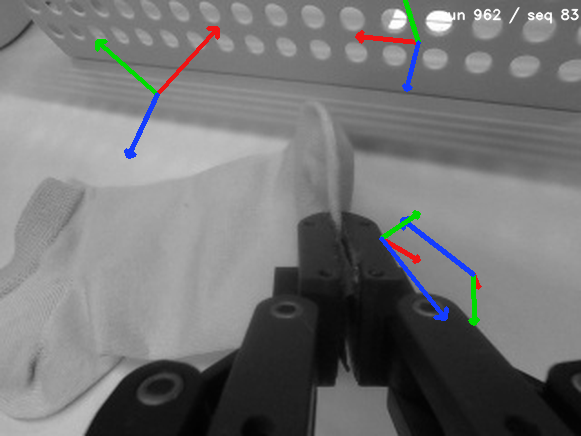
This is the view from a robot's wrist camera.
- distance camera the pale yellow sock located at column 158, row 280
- 152 millimetres
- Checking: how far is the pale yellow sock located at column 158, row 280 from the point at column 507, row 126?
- 147 millimetres
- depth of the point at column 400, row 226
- 143 millimetres
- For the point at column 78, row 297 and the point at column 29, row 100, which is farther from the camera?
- the point at column 29, row 100
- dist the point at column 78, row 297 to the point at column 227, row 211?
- 67 millimetres
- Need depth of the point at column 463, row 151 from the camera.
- 150 millimetres
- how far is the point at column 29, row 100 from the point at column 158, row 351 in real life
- 183 millimetres
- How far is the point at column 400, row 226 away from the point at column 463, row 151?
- 40 millimetres
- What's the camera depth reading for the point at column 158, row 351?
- 126 millimetres
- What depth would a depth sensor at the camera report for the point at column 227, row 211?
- 156 millimetres
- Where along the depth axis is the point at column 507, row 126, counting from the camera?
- 150 millimetres
